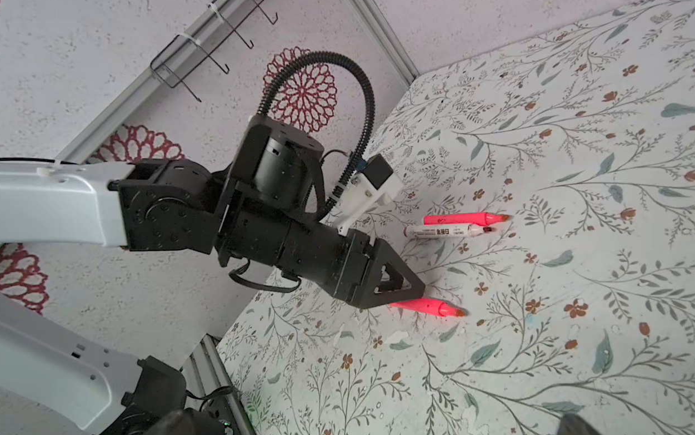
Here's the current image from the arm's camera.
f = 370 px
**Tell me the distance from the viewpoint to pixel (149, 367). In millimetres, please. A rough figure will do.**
approx. 434mm

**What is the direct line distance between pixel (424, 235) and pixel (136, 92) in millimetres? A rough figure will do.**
approx. 544mm

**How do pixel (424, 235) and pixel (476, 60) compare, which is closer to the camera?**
pixel (424, 235)

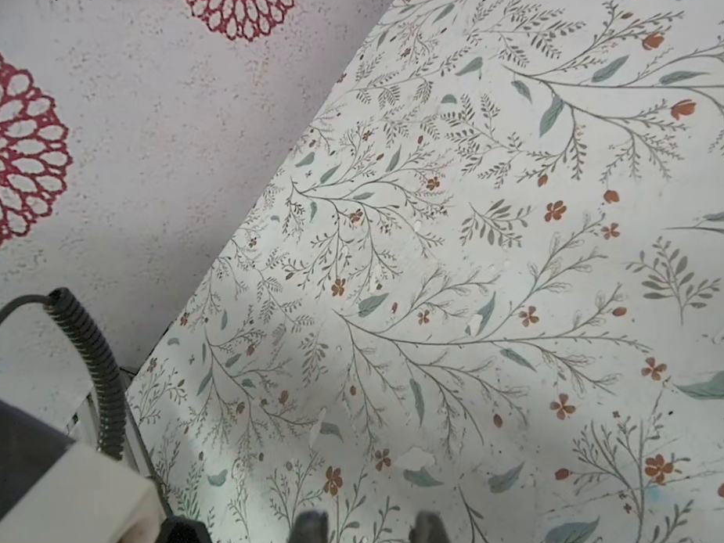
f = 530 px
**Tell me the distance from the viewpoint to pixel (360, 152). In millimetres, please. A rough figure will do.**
approx. 574mm

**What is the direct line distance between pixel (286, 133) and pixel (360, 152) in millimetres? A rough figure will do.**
approx. 220mm

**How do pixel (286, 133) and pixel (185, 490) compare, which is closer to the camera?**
pixel (185, 490)

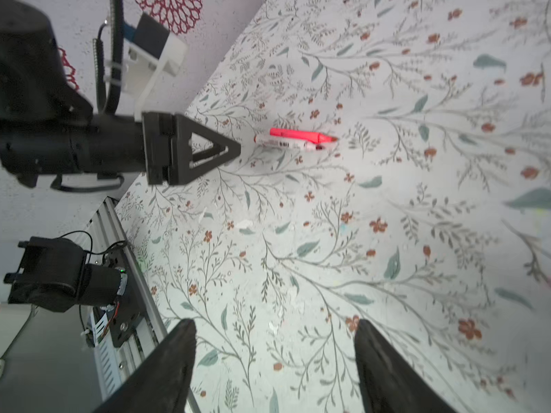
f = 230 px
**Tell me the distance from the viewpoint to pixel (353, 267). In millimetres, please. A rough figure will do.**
approx. 245mm

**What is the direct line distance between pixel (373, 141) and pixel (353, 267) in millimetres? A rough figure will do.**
approx. 150mm

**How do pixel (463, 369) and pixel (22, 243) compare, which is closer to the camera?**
pixel (463, 369)

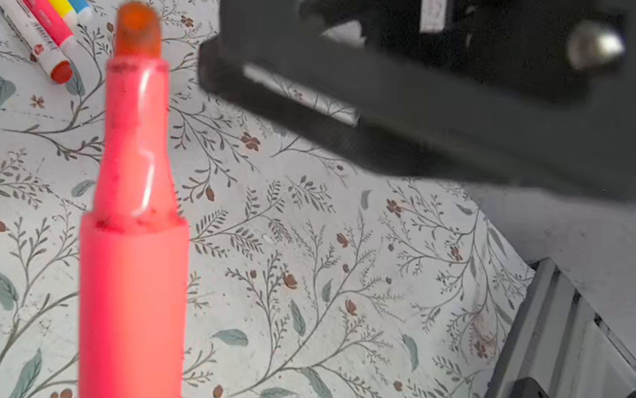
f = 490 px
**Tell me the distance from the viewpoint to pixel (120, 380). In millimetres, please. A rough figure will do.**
approx. 58mm

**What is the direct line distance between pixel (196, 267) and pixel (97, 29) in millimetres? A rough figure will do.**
approx. 195mm

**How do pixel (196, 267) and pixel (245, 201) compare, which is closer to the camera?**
pixel (196, 267)

